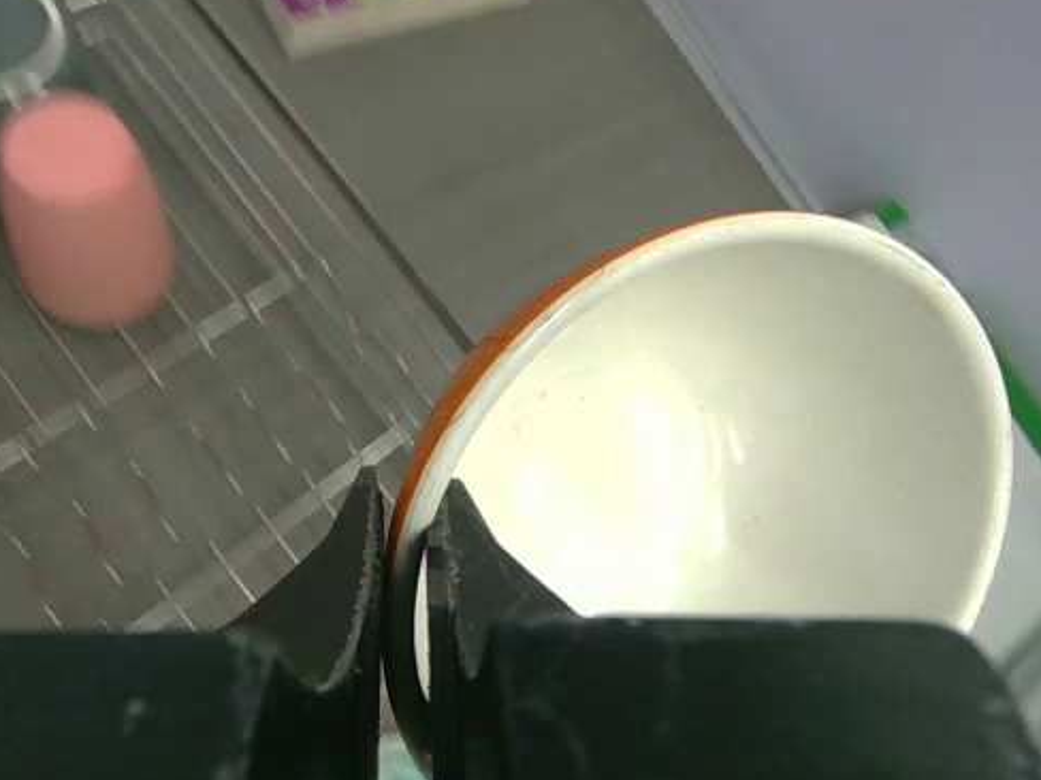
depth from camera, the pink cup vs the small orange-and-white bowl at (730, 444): farther
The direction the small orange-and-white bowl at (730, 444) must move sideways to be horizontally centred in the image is left.
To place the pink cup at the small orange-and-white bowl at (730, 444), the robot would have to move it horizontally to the right in the image.
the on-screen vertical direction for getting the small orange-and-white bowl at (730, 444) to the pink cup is up
